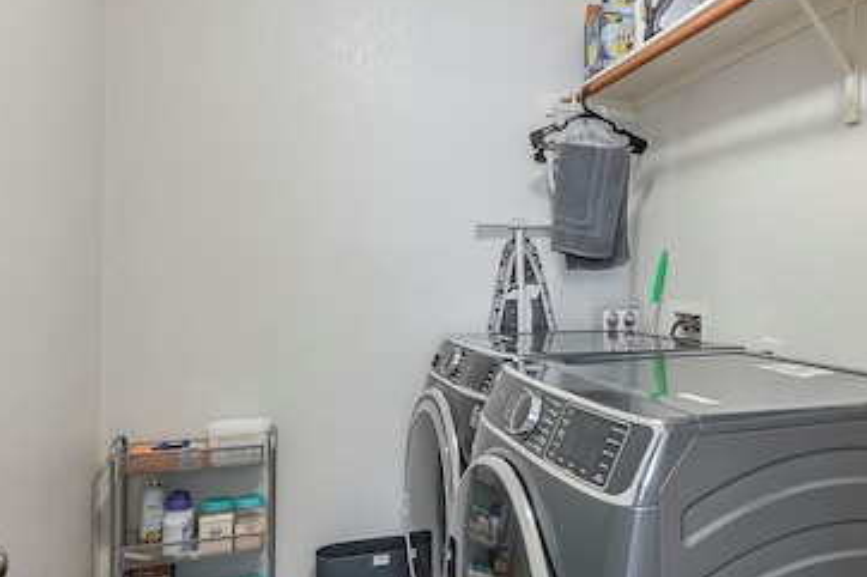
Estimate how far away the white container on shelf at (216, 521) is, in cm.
199.7
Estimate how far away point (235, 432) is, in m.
2.06
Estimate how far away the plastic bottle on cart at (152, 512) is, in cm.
199.2
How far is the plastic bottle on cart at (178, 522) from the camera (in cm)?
198.7
